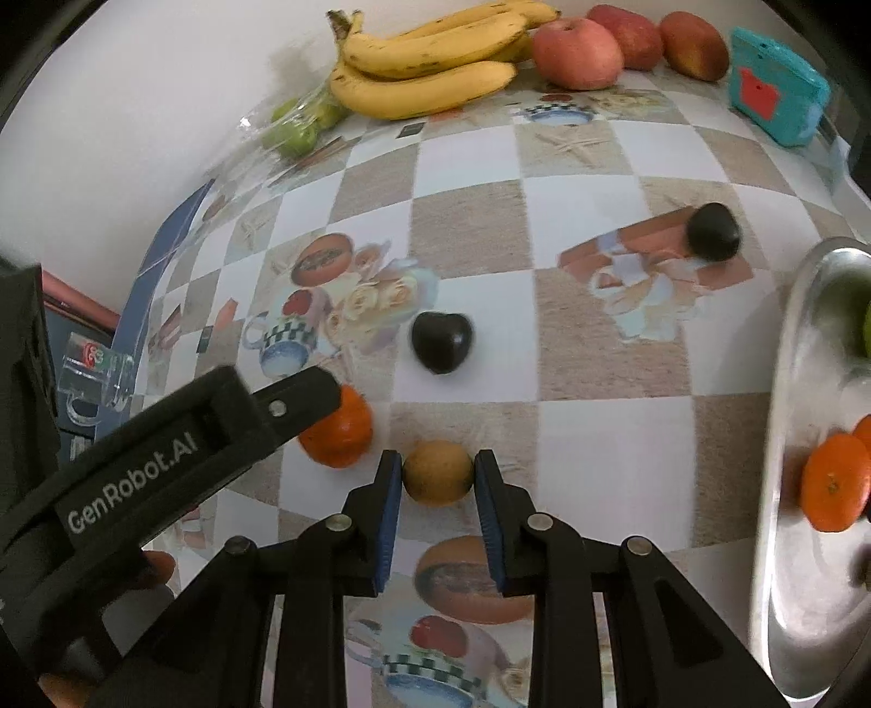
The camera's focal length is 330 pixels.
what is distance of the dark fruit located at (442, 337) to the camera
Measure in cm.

13.1

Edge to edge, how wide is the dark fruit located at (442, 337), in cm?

2.5

